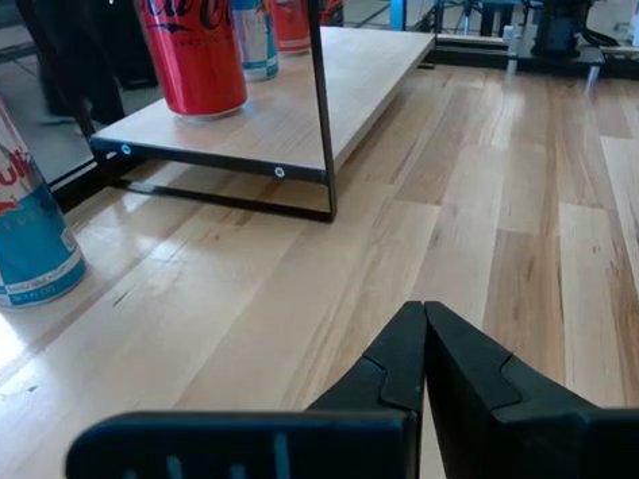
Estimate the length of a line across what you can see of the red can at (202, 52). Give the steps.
True size ≈ 6.2 cm
Edges: (154, 62), (235, 47)
Apparent size = √((235 − 154)² + (62 − 47)²) = 82 px
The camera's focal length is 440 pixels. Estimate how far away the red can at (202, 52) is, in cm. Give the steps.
Depth = focal length × true size / apparent size = 440 × 6.2 / 82 = 33.3 cm
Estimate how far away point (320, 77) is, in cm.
25.1
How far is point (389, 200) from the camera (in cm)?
34.9
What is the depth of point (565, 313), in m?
0.252
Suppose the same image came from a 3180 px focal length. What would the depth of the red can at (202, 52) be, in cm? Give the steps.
Depth = focal length × true size / apparent size = 3180 × 6.2 / 82 = 240.4 cm
